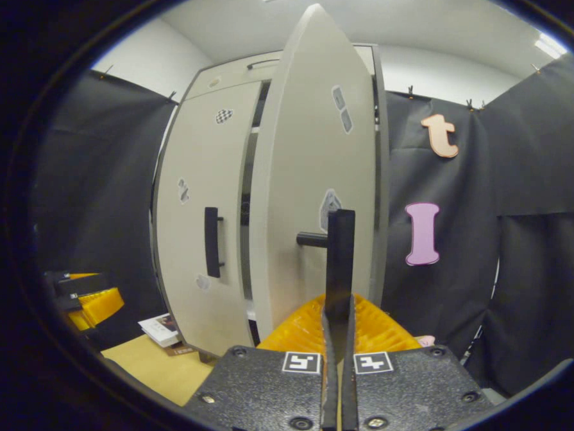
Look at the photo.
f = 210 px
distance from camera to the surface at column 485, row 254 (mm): 535
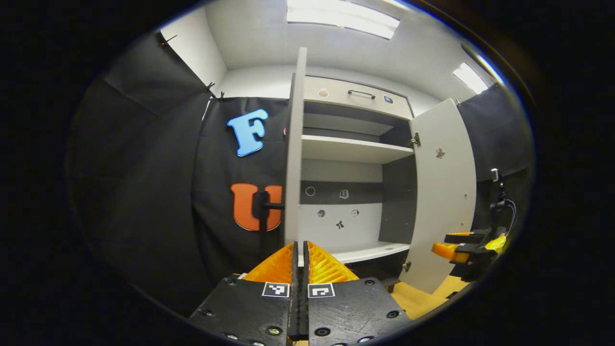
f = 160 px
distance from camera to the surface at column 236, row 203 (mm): 688
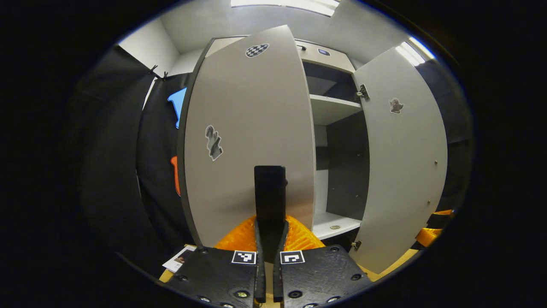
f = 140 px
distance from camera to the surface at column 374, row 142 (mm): 287
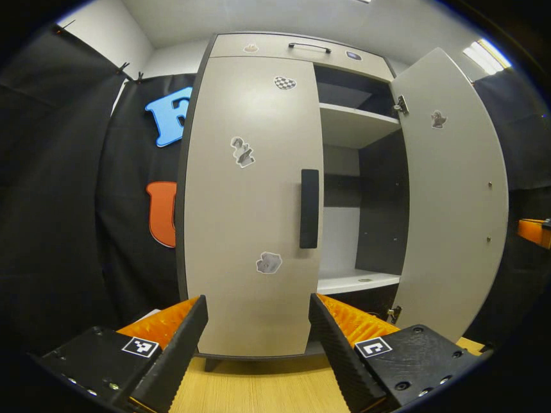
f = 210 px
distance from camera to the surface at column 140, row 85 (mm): 669
